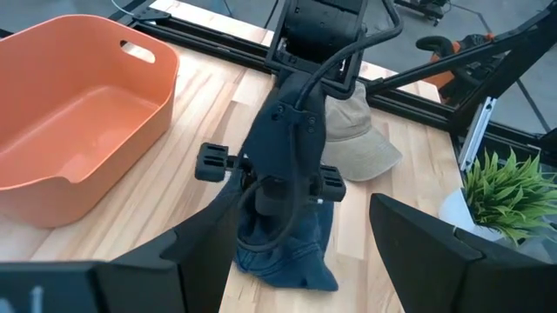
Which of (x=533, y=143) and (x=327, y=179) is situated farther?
(x=533, y=143)

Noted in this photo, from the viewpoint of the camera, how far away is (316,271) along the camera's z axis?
35.0cm

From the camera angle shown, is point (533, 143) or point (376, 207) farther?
point (533, 143)

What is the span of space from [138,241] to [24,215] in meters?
0.116

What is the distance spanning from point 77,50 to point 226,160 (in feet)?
1.024

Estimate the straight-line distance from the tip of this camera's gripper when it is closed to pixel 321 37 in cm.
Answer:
18.6

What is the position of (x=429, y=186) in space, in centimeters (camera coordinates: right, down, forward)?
(27.6, 5.0, 51.9)

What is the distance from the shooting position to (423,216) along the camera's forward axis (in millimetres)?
82

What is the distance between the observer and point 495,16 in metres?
3.617

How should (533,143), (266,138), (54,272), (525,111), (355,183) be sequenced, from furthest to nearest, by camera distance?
(525,111)
(533,143)
(355,183)
(266,138)
(54,272)

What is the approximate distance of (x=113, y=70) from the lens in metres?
0.466

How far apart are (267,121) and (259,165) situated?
0.042 metres

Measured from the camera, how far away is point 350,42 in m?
0.244

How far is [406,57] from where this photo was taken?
282.7 centimetres

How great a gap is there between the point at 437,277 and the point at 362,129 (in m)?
0.453

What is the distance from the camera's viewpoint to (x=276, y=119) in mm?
213

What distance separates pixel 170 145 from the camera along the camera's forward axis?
0.446 metres

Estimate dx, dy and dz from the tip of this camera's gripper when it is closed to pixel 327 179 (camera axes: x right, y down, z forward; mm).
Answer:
(49, 6, 244)

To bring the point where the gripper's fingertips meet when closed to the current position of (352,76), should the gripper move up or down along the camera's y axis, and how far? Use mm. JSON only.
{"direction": "up", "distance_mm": 94}

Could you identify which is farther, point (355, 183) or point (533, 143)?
point (533, 143)

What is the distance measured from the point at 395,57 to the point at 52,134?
9.695ft

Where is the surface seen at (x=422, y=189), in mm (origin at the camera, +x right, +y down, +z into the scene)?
(258, 54, 511)

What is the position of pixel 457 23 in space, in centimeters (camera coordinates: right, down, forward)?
(234.5, -180.3, 370.1)

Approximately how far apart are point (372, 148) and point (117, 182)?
41.2 cm

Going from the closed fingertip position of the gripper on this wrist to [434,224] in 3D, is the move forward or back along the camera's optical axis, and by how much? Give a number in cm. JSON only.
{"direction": "back", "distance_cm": 3.3}

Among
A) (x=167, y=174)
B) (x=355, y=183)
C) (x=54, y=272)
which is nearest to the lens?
(x=54, y=272)

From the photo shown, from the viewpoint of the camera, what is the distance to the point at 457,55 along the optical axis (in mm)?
520
